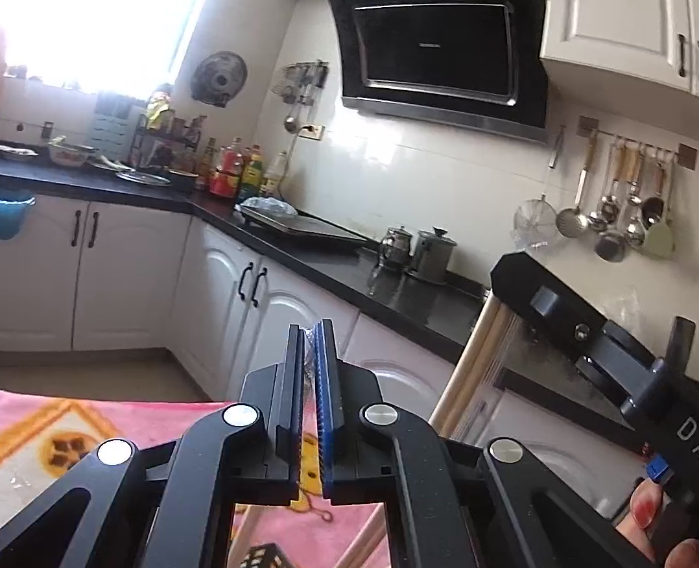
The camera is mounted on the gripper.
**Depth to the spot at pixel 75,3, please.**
Its depth is about 113.3 cm.

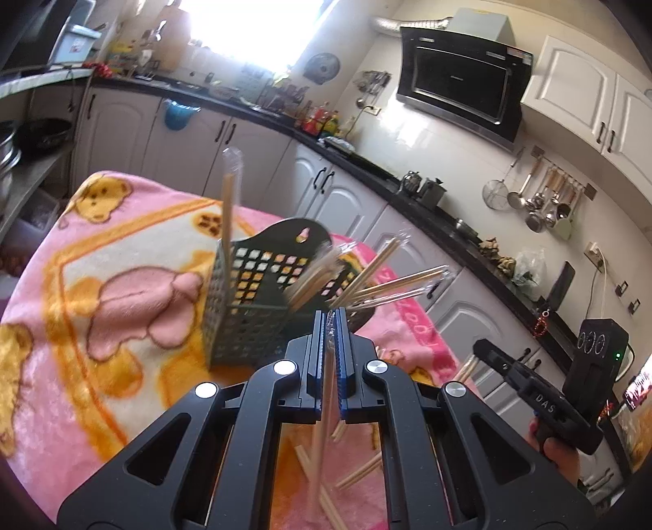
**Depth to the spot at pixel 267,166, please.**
Its depth is about 145.7 cm.

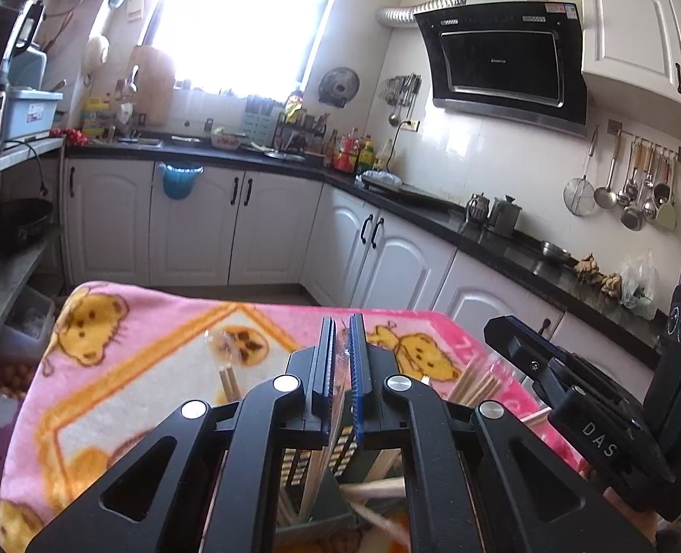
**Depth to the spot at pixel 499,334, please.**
Its depth is about 14.9 cm.

